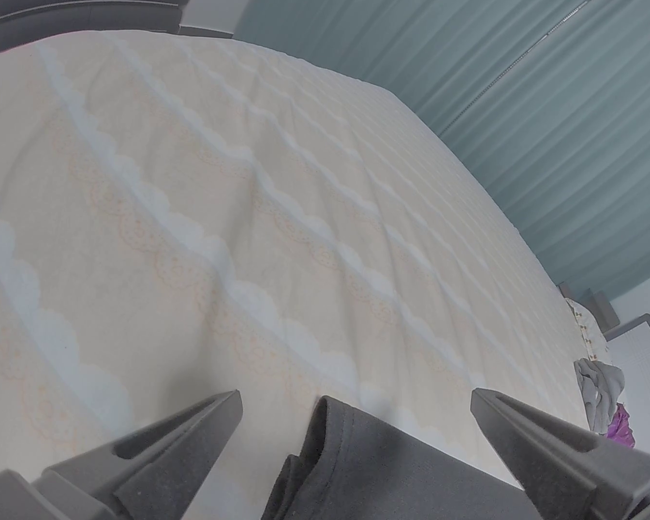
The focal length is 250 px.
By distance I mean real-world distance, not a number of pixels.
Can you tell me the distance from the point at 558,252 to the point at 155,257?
75.33 inches

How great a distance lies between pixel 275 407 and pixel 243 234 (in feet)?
0.300

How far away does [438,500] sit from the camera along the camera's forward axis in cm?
9.2

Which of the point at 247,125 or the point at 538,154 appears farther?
the point at 538,154

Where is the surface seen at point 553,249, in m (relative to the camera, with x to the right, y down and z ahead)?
(1.441, -0.086, 1.216)

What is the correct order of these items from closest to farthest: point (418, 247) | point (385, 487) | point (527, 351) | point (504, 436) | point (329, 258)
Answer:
point (504, 436) → point (385, 487) → point (329, 258) → point (418, 247) → point (527, 351)

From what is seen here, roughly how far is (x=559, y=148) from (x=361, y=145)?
1439 mm

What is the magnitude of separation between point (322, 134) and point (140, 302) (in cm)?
26.0

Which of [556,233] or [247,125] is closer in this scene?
[247,125]

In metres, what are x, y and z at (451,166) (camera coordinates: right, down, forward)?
(0.409, -0.316, 0.739)

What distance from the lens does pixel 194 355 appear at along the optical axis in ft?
0.303

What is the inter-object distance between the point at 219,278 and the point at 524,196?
164.7 centimetres

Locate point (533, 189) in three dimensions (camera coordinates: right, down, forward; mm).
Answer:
(1183, -428, 1134)

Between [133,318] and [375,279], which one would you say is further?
[375,279]

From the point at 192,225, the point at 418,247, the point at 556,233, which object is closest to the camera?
the point at 192,225

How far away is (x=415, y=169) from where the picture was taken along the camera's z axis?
41.4 centimetres

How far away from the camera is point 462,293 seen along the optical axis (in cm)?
25.5

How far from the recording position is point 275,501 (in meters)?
0.072

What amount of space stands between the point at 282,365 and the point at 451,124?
5.029 ft

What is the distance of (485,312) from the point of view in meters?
0.266

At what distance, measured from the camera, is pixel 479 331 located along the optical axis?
0.233 meters

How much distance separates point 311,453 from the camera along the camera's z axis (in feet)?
0.292

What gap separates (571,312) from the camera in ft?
3.205
